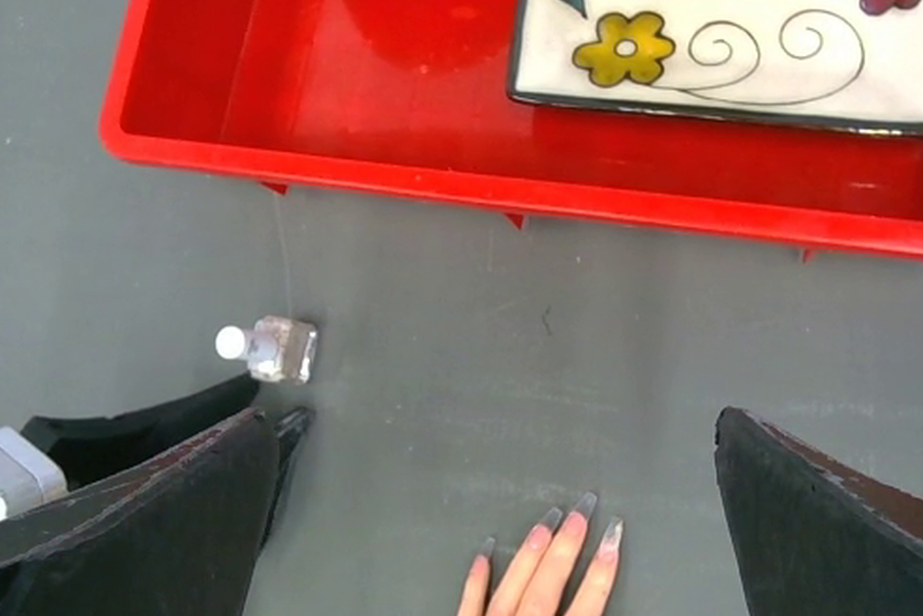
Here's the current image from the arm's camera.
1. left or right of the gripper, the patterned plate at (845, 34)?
Right, as far as I can tell.
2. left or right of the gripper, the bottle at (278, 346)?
Left, as far as I can tell.
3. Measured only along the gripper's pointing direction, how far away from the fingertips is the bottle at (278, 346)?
Estimated 164 millimetres.
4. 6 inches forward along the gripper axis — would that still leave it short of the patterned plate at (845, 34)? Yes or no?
yes
